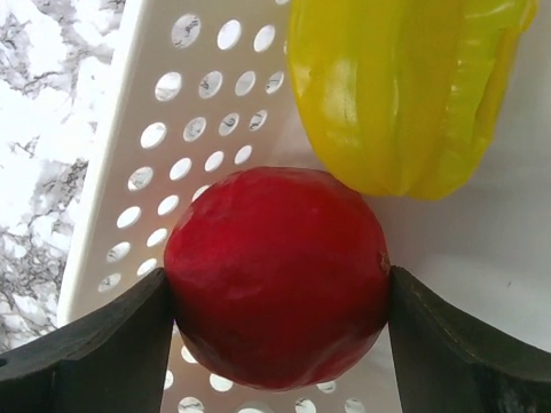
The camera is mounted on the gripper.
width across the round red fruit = 61 millimeters.
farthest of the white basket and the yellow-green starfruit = The white basket.
